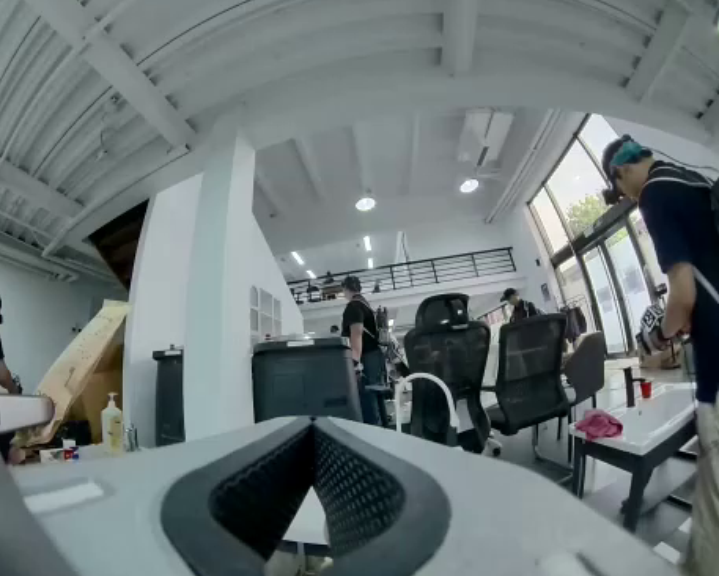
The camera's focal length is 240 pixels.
Operator: Which sits further from the lens, pixel (154, 145) or pixel (480, 202)? Return JSON.
Robot: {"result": "pixel (480, 202)"}
Operator: I'm trying to figure out if pixel (468, 320) or pixel (468, 194) is closer to the camera. Which? Return JSON.
Robot: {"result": "pixel (468, 320)"}
Operator: How far away from the viewer does pixel (224, 167) sit? Use cm. Return JSON.
Robot: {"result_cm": 111}
